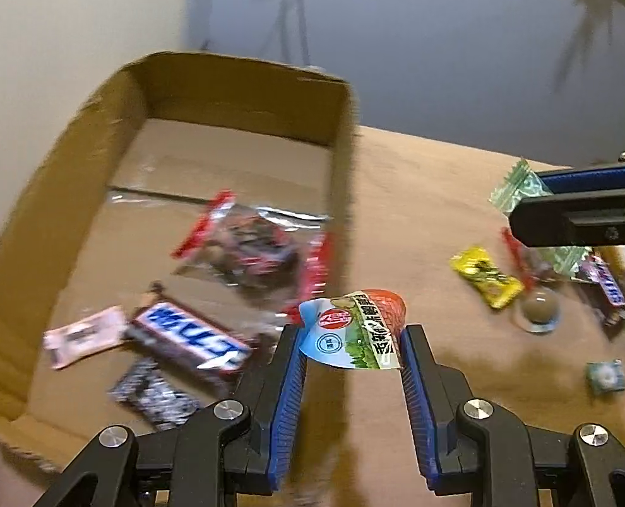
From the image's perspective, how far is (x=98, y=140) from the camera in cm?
22.2

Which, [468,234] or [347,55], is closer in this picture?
[468,234]

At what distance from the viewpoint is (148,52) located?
0.371 metres

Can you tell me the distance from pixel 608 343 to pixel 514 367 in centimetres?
10.3

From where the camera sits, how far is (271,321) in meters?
0.209

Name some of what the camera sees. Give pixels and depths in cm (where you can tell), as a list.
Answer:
- cardboard box [343,169]
- jelly cup [353,332]: 11.4 cm

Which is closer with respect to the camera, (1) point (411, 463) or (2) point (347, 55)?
(1) point (411, 463)

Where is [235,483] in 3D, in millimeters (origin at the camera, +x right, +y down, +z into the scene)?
(-17, 48, 69)

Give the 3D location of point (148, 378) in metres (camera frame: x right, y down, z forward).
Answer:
(-0.084, 0.063, 0.175)

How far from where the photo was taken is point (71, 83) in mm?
234

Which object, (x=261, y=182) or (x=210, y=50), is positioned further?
(x=210, y=50)

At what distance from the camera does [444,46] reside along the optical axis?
592mm

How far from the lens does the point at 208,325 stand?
7.12 inches

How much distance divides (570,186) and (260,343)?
0.162 metres

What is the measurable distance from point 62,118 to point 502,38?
2.260ft

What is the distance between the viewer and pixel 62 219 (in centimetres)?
19.5

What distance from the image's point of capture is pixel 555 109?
2.175 ft

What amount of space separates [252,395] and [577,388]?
237mm
